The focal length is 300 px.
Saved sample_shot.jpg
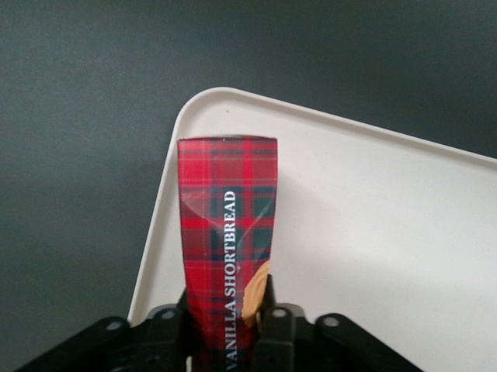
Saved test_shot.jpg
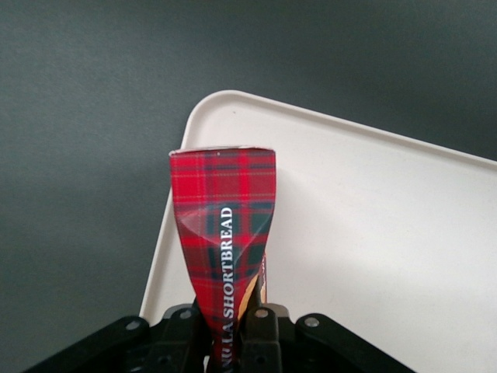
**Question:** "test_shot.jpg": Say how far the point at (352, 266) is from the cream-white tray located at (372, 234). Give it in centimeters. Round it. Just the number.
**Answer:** 3

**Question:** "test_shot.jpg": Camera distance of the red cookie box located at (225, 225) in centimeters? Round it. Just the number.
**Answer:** 11

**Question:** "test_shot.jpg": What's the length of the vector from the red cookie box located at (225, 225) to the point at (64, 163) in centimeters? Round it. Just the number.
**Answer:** 18

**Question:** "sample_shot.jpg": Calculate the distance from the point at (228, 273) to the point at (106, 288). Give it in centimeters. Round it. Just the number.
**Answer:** 14

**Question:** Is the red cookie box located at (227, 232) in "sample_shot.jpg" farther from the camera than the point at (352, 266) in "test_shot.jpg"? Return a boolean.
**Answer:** false

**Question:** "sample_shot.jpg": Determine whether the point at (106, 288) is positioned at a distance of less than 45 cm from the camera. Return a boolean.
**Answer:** true

